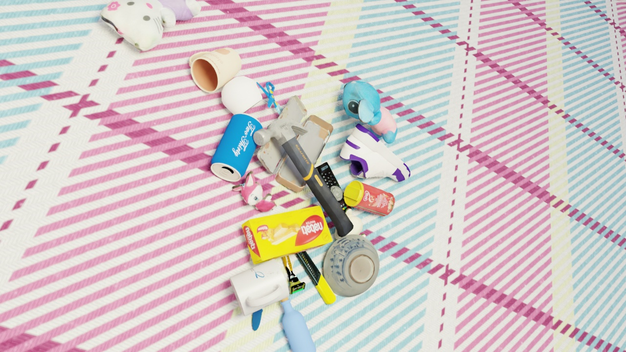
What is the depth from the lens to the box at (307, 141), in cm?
110.6
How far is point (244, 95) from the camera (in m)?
1.032
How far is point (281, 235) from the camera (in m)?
0.983
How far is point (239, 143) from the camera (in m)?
0.973
